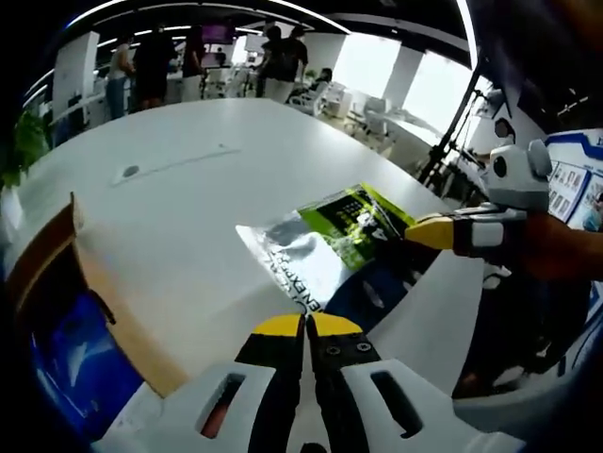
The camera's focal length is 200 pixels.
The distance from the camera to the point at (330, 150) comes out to 1.7 ft.
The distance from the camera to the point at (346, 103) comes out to 13.1 ft.
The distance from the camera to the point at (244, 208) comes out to 0.9 ft.
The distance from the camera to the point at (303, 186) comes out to 1.1 ft.
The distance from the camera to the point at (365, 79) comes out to 12.9 ft.
